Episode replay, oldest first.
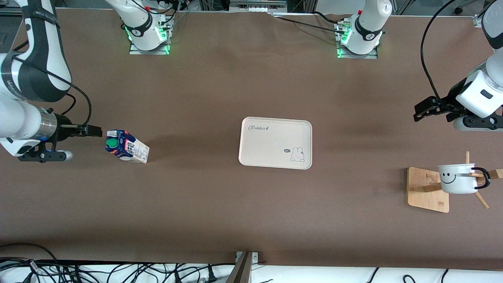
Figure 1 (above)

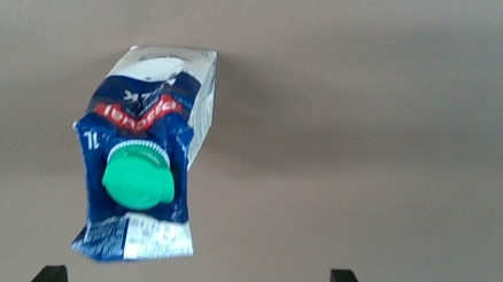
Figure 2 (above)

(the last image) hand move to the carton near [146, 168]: 29 millimetres to the left, 32 millimetres up, 47 millimetres forward
